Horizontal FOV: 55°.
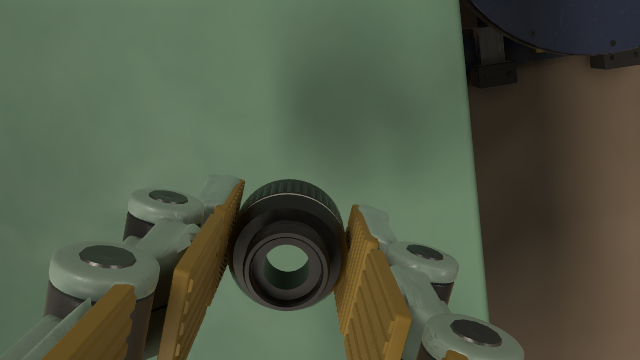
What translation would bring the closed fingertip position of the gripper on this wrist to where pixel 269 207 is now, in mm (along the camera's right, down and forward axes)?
(-6, -16, -4)

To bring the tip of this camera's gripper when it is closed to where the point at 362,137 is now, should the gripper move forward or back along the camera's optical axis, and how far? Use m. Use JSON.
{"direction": "forward", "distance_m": 0.086}

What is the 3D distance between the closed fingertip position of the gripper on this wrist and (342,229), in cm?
2.0

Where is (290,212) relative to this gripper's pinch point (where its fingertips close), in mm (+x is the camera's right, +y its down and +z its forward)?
(1, -14, -4)

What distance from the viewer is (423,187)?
290 millimetres

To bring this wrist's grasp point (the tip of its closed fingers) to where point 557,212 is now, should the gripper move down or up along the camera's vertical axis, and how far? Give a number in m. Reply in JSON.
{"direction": "down", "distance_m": 0.040}

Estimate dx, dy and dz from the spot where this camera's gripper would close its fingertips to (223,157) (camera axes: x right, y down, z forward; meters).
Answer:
(-0.035, -0.035, 0.087)

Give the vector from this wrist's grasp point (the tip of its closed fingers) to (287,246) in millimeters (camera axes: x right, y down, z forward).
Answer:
(-5, 8, 98)

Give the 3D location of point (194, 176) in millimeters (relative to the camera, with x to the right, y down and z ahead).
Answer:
(-59, -2, 288)

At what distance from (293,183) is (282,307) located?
0.047m

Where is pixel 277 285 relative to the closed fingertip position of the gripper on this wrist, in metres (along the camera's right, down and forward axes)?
(-0.003, 0.009, -0.004)

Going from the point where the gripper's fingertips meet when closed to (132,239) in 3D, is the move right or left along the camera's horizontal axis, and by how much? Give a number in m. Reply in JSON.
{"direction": "left", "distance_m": 0.039}

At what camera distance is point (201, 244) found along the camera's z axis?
0.145m

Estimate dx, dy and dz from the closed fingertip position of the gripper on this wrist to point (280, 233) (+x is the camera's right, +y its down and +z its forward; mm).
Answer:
(-1, -9, -14)

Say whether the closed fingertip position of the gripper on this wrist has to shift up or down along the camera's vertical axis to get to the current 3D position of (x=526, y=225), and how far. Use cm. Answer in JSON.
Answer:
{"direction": "down", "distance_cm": 6.6}

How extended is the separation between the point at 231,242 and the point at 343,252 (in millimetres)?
37

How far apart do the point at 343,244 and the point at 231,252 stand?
3.7cm

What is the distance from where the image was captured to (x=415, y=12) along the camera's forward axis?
272mm

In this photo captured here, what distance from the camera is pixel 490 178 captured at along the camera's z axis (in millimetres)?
1196

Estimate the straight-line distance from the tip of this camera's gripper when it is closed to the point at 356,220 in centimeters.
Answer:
2.6
